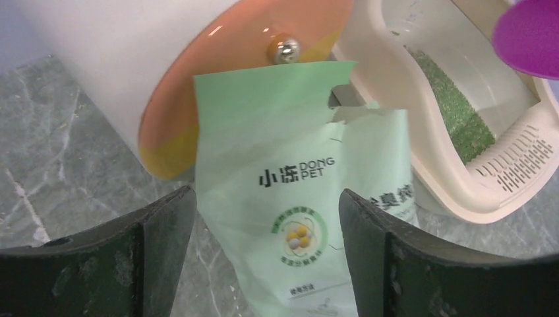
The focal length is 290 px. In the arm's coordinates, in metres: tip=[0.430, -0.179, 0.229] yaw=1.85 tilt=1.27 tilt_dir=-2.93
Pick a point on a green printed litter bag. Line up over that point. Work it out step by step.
Green printed litter bag: pixel (282, 158)
Where the gripper would land: (250, 217)
Gap right in the image ≈ 0.021 m
Gap up in the image ≈ 0.046 m
Image right, in the arm's axes = (cos(yaw), sin(yaw)) = (cos(1.85), sin(1.85)) = (-0.276, 0.961)
Image up, in the arm's axes = (-sin(yaw), cos(yaw)) = (-0.961, -0.276)
Move = gap right × image right + gap up × image up = 0.021 × (-0.276, 0.961) + 0.046 × (-0.961, -0.276) = (-0.050, 0.007) m
New position = tip + move = (0.430, -0.179) + (-0.050, 0.007) = (0.380, -0.172) m
Length of the move = √((-0.050)² + 0.007²) = 0.050 m
Lined up before moving (within 0.02 m)? 0.050 ≥ 0.02, so no
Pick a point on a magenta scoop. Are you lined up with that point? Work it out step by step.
Magenta scoop: pixel (527, 28)
Where the gripper would land: (250, 217)
Gap right in the image ≈ 0.157 m
Gap up in the image ≈ 0.108 m
Image right, in the arm's axes = (cos(yaw), sin(yaw)) = (cos(1.85), sin(1.85)) = (-0.276, 0.961)
Image up, in the arm's axes = (-sin(yaw), cos(yaw)) = (-0.961, -0.276)
Move = gap right × image right + gap up × image up = 0.157 × (-0.276, 0.961) + 0.108 × (-0.961, -0.276) = (-0.147, 0.121) m
New position = tip + move = (0.430, -0.179) + (-0.147, 0.121) = (0.283, -0.058) m
Length of the move = √((-0.147)² + 0.121²) = 0.190 m
Lined up (within 0.02 m)? 0.190 ≥ 0.02, so no
